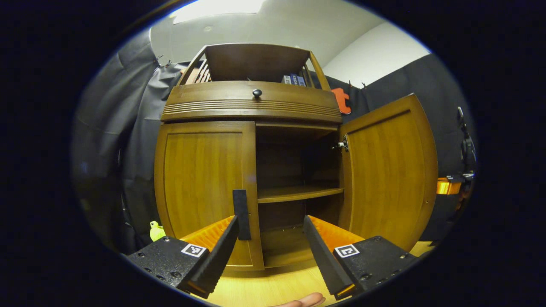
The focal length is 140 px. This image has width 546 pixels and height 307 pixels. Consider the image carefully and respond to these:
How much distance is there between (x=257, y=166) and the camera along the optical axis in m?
0.684

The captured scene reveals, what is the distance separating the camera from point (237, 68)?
653mm

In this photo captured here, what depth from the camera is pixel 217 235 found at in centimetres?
9.5

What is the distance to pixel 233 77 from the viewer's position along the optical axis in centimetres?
73.2

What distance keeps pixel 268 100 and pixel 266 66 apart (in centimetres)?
52.1

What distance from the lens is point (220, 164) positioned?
304 mm

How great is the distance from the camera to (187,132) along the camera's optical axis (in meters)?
0.297

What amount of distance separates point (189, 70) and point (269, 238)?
0.940 meters

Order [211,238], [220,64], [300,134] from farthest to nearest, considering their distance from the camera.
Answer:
[220,64]
[300,134]
[211,238]

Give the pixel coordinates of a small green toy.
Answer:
[156, 231]

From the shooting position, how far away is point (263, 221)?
65.8 cm

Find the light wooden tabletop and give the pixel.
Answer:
(265,288)

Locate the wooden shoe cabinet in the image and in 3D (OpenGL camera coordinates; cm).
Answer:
(251, 104), at (-5.7, 15.4, -34.1)

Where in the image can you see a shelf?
(298, 193)

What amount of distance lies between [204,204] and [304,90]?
1.563 ft

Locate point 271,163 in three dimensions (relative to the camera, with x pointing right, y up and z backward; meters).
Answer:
(-0.008, -0.052, -0.701)

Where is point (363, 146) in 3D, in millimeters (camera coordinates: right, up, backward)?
(234, 27, -296)

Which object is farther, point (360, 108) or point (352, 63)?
point (352, 63)

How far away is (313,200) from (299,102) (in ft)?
1.696

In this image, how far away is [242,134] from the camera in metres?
0.328

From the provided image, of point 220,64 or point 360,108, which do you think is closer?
point 220,64
